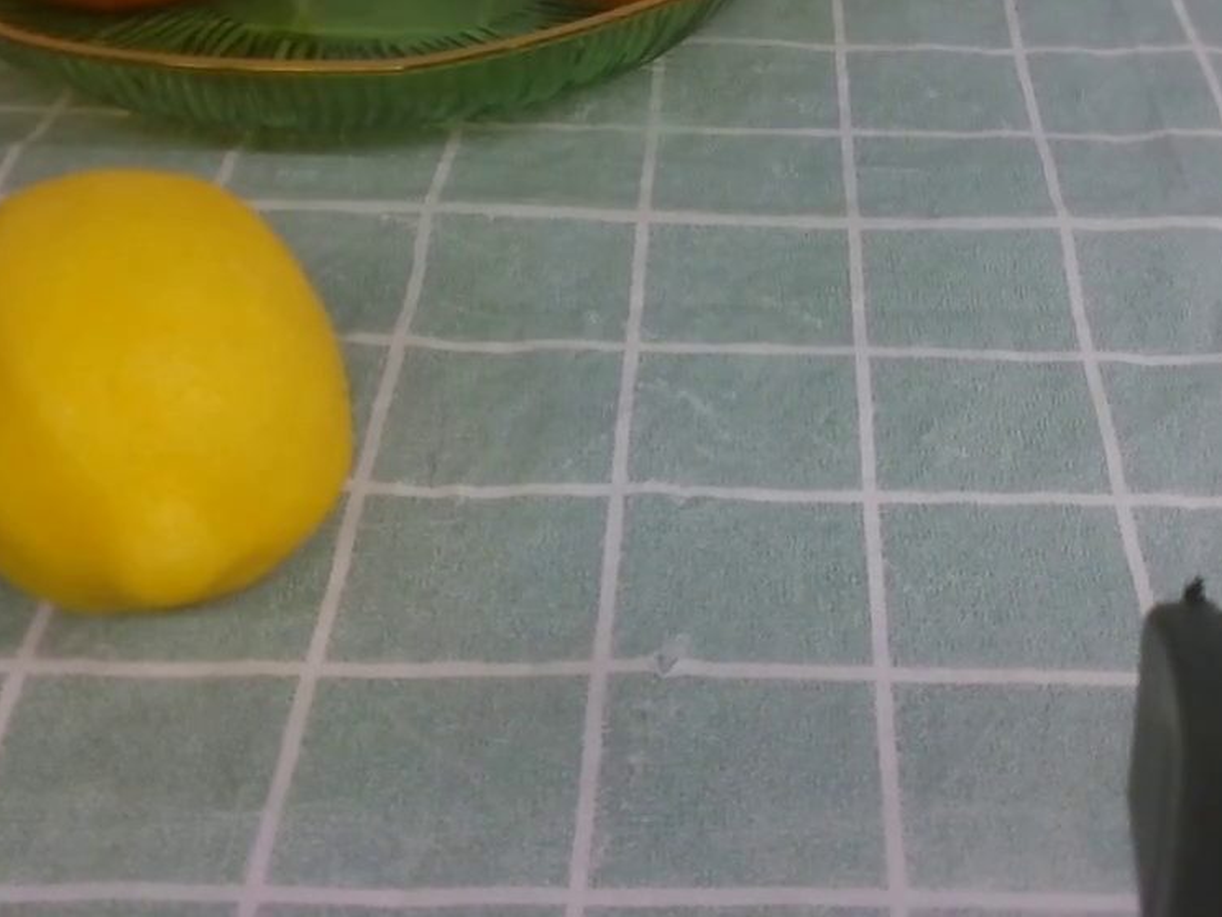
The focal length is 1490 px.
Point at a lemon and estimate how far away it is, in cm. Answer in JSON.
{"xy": [128, 377], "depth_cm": 23.1}
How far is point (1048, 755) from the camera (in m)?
0.24
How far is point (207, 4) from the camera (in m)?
0.41
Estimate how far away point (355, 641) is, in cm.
25.7
